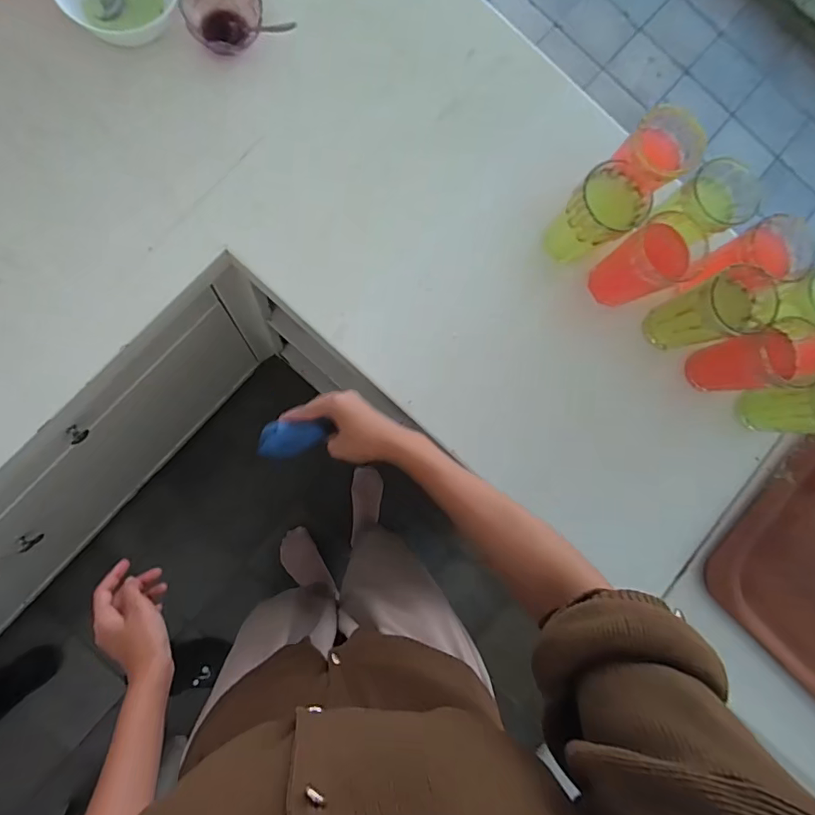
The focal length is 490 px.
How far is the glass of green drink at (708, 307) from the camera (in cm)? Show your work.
Edges: (649, 342), (774, 280)
True size: about 17.0 cm
Size in pixels = sqrt((774 - 649)^2 + (342 - 280)^2) = 140 px
Depth = focal length * true size / size in pixels = 490 * 17.0 / 140 = 59.5 cm
